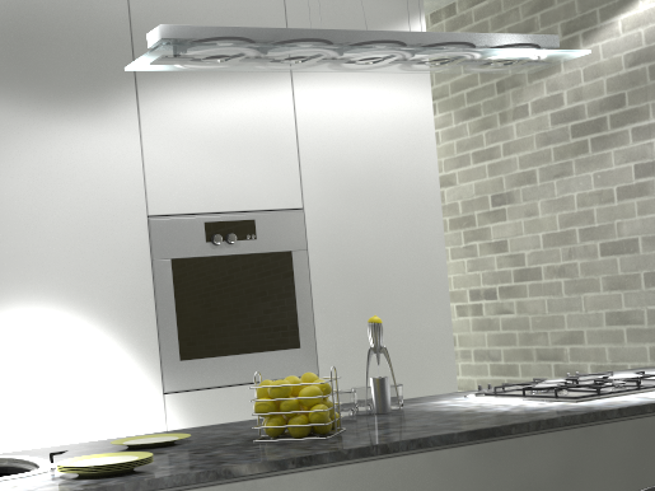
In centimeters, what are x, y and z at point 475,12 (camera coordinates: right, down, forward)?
(82, -131, 661)

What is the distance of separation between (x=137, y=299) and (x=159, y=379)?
1.07 ft

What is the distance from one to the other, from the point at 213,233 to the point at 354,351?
0.81 m

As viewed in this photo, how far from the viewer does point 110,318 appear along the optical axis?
4.27 metres

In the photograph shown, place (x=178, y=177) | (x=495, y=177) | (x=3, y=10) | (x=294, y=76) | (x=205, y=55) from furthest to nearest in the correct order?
(x=495, y=177), (x=294, y=76), (x=178, y=177), (x=3, y=10), (x=205, y=55)

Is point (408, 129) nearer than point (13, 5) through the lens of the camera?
No

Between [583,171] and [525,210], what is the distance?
0.47 meters

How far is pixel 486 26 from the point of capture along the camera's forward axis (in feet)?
21.4

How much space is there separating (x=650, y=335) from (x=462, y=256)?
1.47 m

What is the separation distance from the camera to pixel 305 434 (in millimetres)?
2802

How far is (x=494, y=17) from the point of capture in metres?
6.47

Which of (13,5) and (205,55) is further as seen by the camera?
(13,5)

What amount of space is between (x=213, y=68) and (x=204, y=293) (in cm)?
133

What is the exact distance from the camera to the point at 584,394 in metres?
3.29

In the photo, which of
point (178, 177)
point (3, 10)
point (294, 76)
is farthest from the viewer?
point (294, 76)

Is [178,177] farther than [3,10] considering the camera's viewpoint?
Yes

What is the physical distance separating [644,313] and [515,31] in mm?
1718

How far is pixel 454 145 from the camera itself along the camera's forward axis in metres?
6.82

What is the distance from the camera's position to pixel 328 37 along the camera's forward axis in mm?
3396

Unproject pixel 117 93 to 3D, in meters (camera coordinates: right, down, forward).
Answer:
(-0.82, -0.59, 4.37)

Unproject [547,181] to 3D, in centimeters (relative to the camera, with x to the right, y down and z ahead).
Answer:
(115, -33, 615)

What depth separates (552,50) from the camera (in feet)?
12.1

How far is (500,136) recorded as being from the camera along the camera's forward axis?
646 cm
